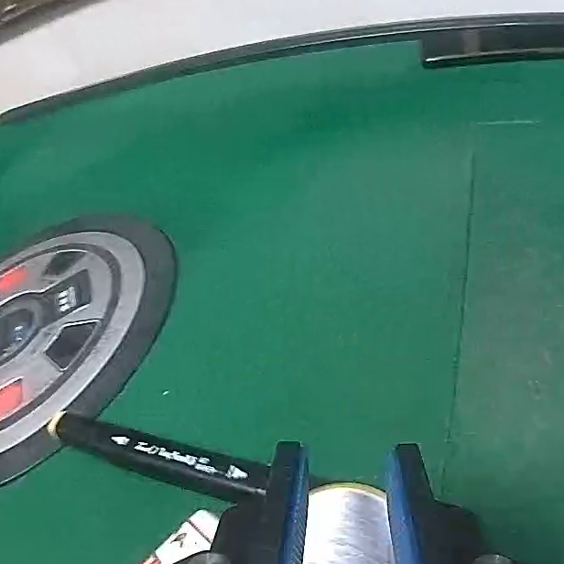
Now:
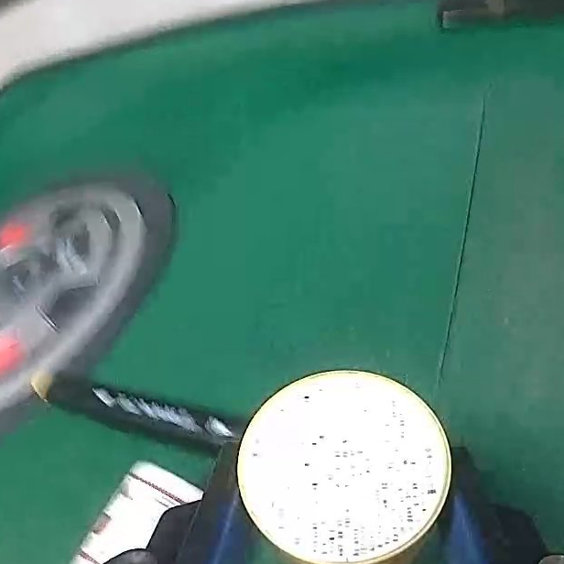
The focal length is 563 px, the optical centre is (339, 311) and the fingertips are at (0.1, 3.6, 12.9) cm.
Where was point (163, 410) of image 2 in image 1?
[178, 454]
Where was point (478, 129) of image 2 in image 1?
[469, 166]
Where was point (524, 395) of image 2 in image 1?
[531, 430]
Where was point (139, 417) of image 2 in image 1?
[155, 461]
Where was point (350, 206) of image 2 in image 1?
[349, 249]
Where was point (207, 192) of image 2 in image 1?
[206, 236]
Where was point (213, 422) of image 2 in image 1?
[229, 467]
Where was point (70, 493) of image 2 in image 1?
[86, 537]
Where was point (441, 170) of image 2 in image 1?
[436, 209]
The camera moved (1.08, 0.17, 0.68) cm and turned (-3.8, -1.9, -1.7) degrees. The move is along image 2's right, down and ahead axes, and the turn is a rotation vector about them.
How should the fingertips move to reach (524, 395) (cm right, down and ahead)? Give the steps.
Match in image 1: (531, 430)
Lens distortion: too large to triangulate
Depth ≈ 18.1 cm
Right of the camera ≈ 6.2 cm
Down from the camera ≈ 2.9 cm
Offset = (right, down, depth) − fingertips = (6.2, 2.9, 18.1) − (0.1, 3.6, 12.9) = (6.1, -0.7, 5.2) cm
Is that point where the fingertips would close? no
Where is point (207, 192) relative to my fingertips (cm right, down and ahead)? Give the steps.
Match in image 1: (206, 236)
Lens distortion: too large to triangulate
Depth ≈ 31.3 cm
Right of the camera ≈ -7.6 cm
Down from the camera ≈ -6.8 cm
Offset = (right, down, depth) − fingertips = (-7.6, -6.8, 31.3) − (0.1, 3.6, 12.9) = (-7.7, -10.4, 18.4) cm
Is that point where the fingertips would close? no
